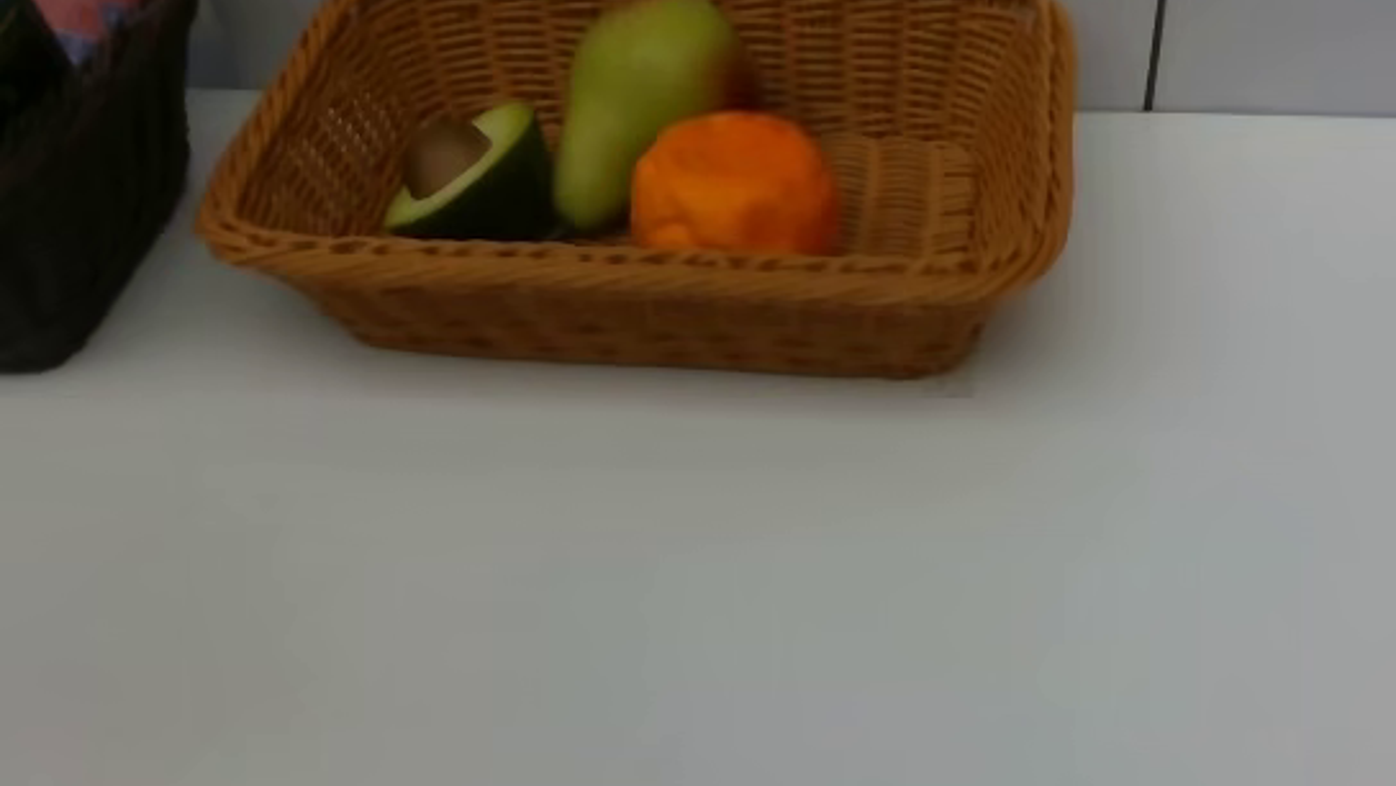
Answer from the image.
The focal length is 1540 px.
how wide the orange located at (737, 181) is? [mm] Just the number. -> 71
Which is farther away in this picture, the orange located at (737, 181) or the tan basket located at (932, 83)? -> tan basket
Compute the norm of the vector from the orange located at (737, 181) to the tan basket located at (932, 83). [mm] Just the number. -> 138
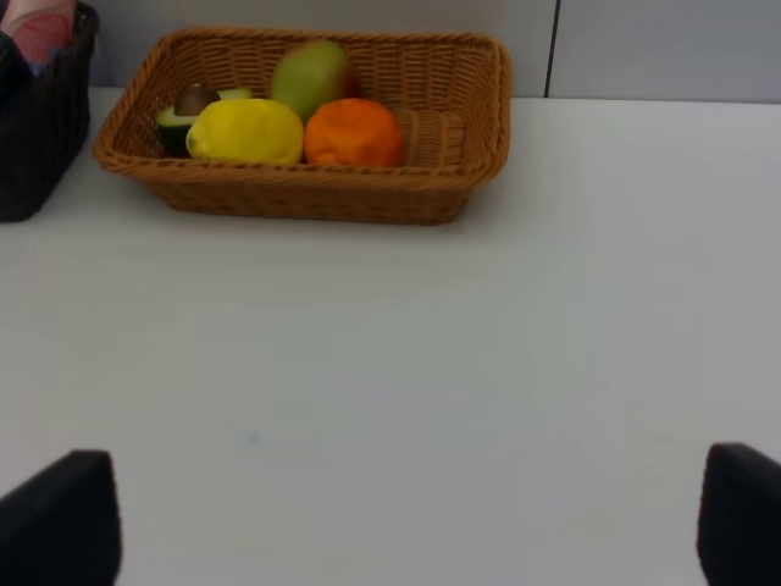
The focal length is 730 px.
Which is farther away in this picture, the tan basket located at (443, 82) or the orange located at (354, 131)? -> tan basket
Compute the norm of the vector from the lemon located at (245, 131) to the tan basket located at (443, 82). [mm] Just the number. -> 189
